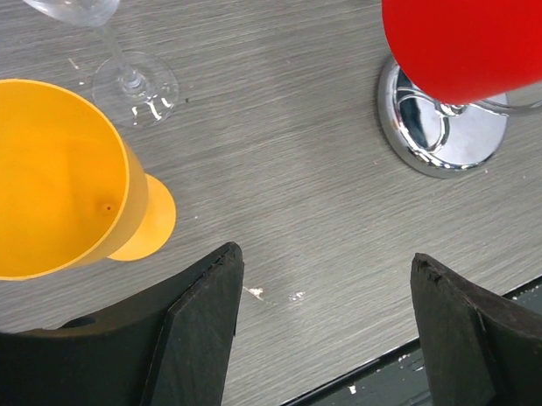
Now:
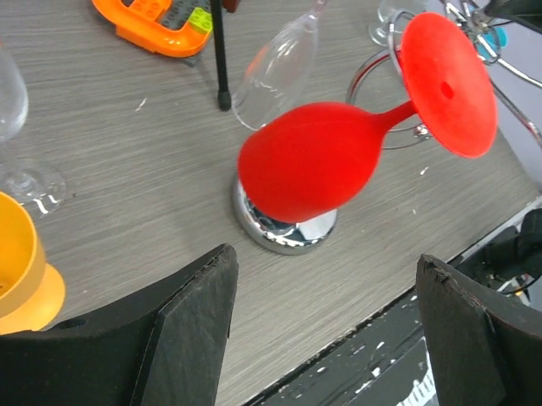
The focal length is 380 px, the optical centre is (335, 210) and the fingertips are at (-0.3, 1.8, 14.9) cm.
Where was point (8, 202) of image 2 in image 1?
[96, 115]
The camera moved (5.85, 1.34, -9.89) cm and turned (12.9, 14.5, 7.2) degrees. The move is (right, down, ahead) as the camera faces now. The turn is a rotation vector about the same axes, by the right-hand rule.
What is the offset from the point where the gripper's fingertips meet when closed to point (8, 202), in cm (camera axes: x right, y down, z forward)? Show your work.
Match in image 1: (96, 115)
Lens distortion: small
With the camera's turn undone = (96, 115) rotated by (-12.9, -14.5, -7.2) degrees = (-66, 235)
Disparity in x = -66 − 8 = -74 px
Pixels from centre = -66 − 335 = -401 px
Depth = (focal length × move right − pixels from centre × move ahead) / disparity = (380 × 5.85 − (-401) × (-9.89)) / (-74) = (2223 − 3965.89) / (-74) = -1742.89 / (-74) = 23.6 cm
Right of the camera ≈ -20.6 cm
Down from the camera ≈ -0.5 cm
From the fingertips = (right, down, depth) − fingertips = (-20.6, -0.5, 23.6) − (-0.3, 1.8, 14.9) = (-20.3, -2.3, 8.7) cm
Would the fingertips close on that exact spot? no
